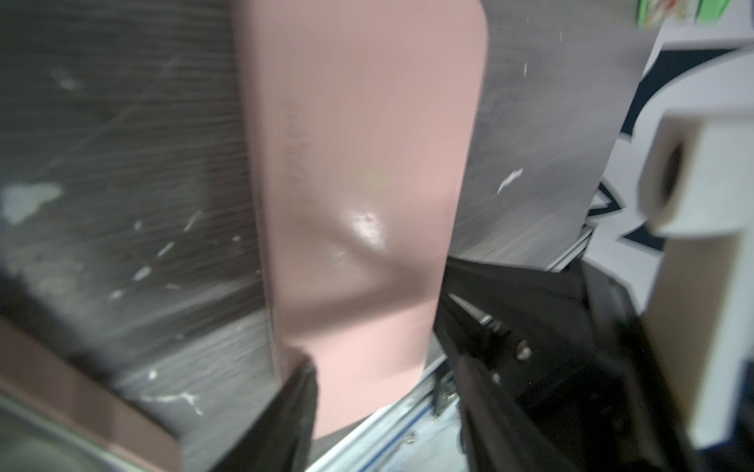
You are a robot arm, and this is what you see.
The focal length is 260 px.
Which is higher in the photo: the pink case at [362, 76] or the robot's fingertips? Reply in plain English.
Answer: In the photo, the pink case at [362, 76] appears higher than the robot's fingertips.
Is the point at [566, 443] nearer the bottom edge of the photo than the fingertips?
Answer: Yes.
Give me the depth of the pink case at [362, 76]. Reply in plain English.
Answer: Somewhere near 6.5 cm.
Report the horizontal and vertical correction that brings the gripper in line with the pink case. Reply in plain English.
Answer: 0.5 cm to the left and 9.0 cm up, roughly.
